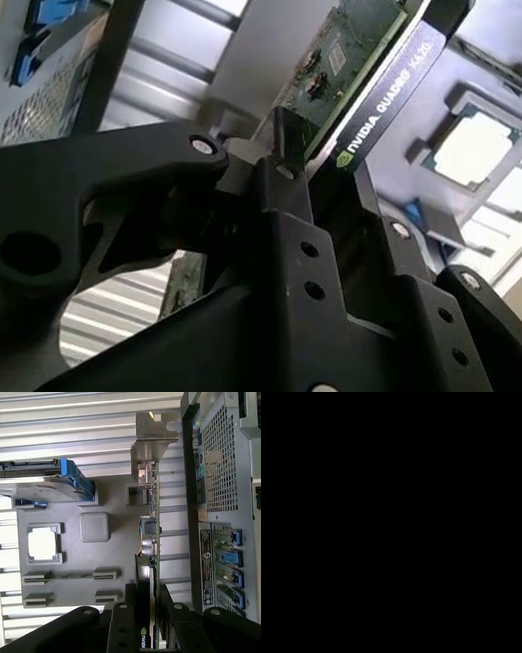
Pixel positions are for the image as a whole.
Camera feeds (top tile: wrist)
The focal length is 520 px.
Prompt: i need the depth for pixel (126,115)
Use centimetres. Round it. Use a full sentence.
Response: The estimated depth of pixel (126,115) from the camera is 36cm.

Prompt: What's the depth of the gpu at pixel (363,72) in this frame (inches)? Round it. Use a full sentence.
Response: The gpu at pixel (363,72) sits 5in from the camera.

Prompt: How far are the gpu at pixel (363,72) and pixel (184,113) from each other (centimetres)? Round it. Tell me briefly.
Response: Straight-line distance, the gpu at pixel (363,72) to pixel (184,113): 25cm.

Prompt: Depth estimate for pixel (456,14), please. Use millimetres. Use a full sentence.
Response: The range from the camera to pixel (456,14) is 120mm.

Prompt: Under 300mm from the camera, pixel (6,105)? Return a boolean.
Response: True

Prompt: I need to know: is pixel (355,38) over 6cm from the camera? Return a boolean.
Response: True

